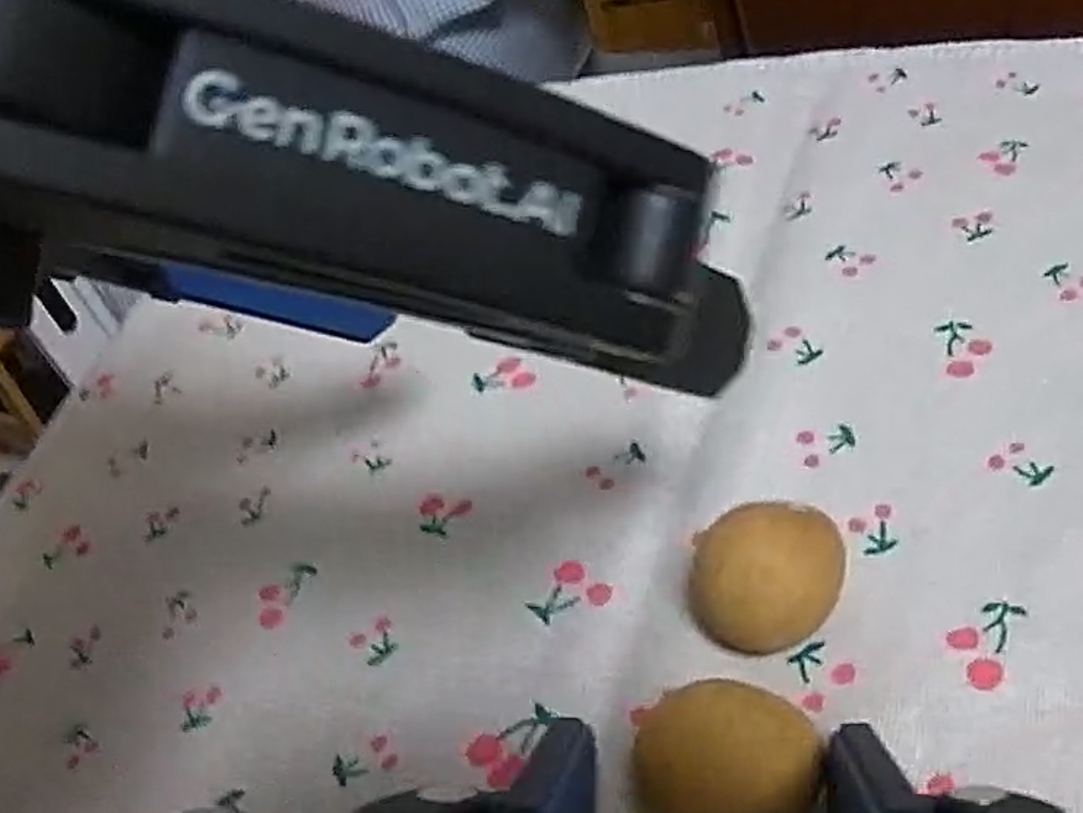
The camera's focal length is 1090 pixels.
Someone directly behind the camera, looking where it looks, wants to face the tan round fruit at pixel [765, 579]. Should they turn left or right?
Right.
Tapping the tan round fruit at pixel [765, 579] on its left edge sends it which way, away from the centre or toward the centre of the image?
Away from the centre.
